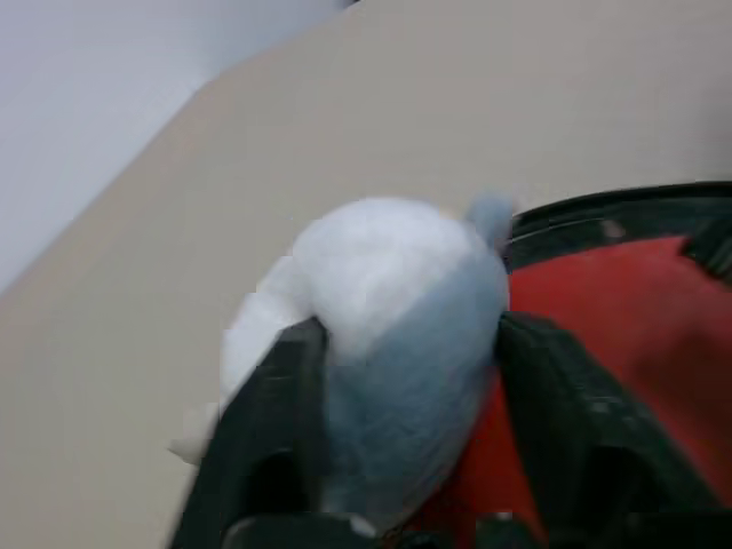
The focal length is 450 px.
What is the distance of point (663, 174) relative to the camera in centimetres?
17.0

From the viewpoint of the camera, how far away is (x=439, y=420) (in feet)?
0.291

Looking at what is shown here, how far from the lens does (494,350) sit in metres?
0.096

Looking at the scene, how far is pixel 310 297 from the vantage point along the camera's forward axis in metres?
0.098

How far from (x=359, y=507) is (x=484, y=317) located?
0.150 feet

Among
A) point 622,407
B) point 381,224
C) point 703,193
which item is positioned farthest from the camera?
point 703,193

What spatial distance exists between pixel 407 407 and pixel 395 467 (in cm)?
1.4

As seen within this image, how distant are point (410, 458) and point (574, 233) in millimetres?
107

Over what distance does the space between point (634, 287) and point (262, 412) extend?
0.383ft

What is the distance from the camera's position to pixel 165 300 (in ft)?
0.928

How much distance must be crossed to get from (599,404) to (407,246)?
4.3 cm

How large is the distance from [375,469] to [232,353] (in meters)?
0.043

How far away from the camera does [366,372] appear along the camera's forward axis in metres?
0.085

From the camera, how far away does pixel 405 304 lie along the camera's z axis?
0.085 meters

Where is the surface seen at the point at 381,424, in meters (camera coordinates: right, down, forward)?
(0.003, 0.029, 0.087)

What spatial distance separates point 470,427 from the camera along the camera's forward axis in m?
0.099

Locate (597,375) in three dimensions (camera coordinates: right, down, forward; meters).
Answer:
(0.037, 0.016, 0.071)

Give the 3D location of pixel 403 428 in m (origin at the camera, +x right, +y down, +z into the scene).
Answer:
(0.007, 0.030, 0.087)

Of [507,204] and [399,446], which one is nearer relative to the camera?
[399,446]

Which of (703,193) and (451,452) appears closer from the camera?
(451,452)

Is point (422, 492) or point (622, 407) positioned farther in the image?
point (422, 492)

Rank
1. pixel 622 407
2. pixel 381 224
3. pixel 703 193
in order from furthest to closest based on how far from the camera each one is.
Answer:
1. pixel 703 193
2. pixel 381 224
3. pixel 622 407

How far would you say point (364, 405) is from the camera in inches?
3.39
